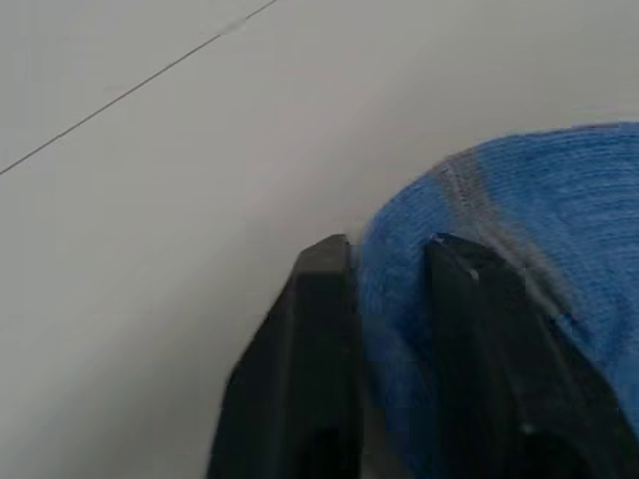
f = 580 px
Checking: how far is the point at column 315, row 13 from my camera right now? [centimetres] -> Approximately 13.8 cm.
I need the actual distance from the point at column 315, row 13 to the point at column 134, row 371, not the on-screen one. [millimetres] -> approx 91 mm
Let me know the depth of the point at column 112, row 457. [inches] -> That's 3.5 in.
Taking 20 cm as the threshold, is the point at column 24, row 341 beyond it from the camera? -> No
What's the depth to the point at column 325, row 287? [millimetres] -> That's 75 mm.
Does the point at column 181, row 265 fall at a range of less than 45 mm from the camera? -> No
